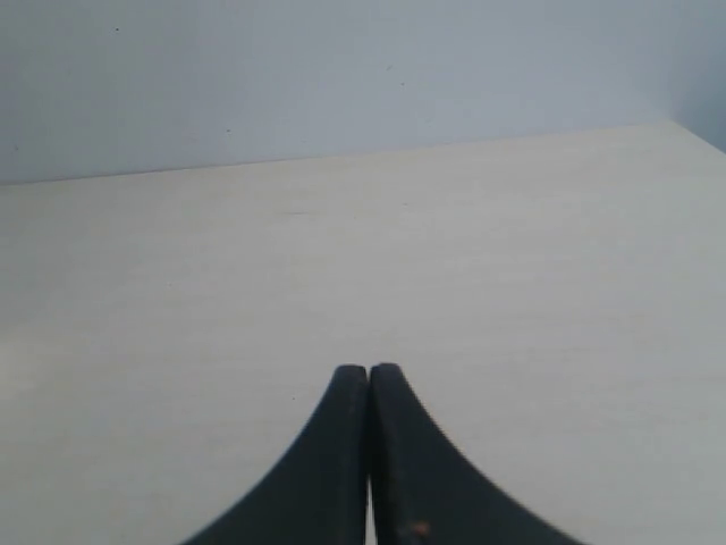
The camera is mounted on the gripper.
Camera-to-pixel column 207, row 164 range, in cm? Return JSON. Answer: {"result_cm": 67.9}
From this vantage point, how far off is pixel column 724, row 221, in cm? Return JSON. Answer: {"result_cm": 49.2}
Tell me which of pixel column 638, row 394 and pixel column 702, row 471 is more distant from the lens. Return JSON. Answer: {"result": "pixel column 638, row 394"}
